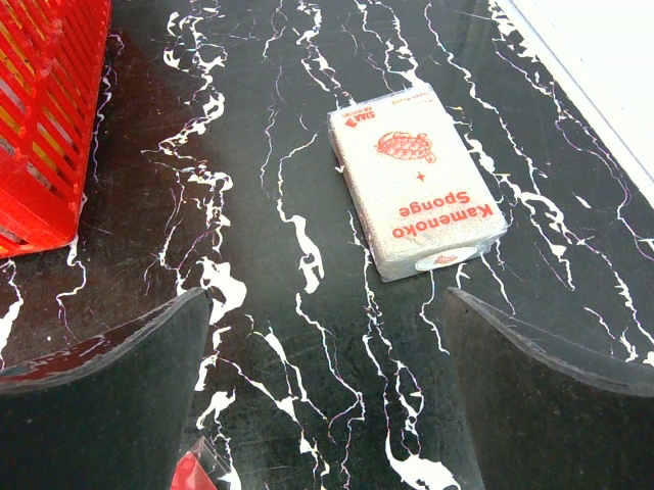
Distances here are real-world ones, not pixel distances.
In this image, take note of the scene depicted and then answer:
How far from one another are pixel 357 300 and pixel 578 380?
0.15 m

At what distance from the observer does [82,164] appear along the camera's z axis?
259mm

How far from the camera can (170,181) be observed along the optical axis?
0.879 ft

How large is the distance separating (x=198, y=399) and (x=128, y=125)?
21.1 centimetres

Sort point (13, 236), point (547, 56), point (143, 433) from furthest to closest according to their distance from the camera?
point (547, 56)
point (13, 236)
point (143, 433)

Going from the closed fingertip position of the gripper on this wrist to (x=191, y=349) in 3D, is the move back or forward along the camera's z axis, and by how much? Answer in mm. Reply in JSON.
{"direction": "back", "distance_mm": 22}

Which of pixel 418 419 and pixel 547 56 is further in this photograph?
pixel 547 56

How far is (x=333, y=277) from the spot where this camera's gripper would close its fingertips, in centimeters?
7.8

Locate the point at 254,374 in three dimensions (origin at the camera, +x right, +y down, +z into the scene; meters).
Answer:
(-0.039, 0.064, 0.205)

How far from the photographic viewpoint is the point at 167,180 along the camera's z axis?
26.8cm

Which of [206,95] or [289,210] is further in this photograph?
[206,95]

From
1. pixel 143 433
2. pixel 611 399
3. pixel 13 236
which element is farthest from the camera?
pixel 13 236

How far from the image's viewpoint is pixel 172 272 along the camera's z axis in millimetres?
235

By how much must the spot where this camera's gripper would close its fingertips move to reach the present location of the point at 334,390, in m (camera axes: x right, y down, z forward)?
(0.004, 0.051, 0.049)

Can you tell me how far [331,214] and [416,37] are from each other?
18.2cm

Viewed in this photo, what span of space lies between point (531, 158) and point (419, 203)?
10.0cm

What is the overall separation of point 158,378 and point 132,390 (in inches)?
0.53

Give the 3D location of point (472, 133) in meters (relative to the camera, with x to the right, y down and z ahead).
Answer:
(0.096, -0.079, 0.271)

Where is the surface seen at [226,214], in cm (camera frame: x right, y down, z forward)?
(-6.6, -2.2, 25.2)

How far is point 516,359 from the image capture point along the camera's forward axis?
0.09 meters

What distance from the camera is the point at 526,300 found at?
214 mm

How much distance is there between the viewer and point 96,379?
7.6cm

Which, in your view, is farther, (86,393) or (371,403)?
(371,403)

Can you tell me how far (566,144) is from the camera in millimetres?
261

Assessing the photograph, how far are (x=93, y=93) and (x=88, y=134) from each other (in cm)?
4.2

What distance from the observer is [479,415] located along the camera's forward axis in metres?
0.11

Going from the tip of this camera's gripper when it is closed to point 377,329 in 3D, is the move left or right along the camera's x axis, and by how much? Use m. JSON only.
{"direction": "right", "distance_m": 0.026}
